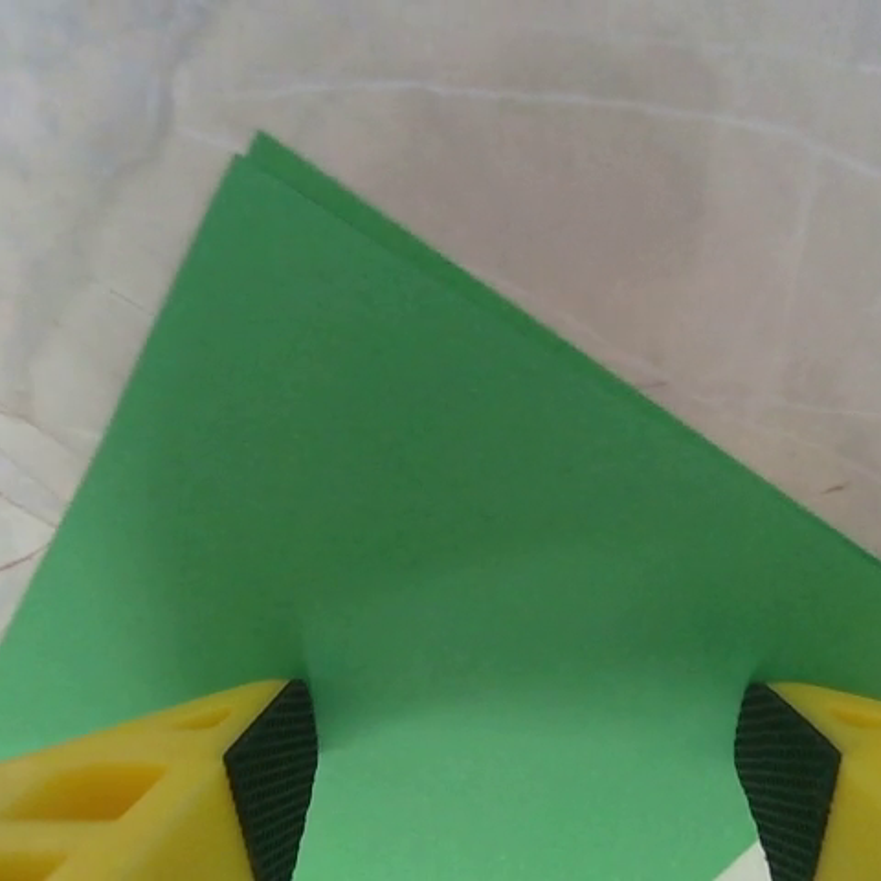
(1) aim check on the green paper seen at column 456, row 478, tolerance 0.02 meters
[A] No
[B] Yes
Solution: A
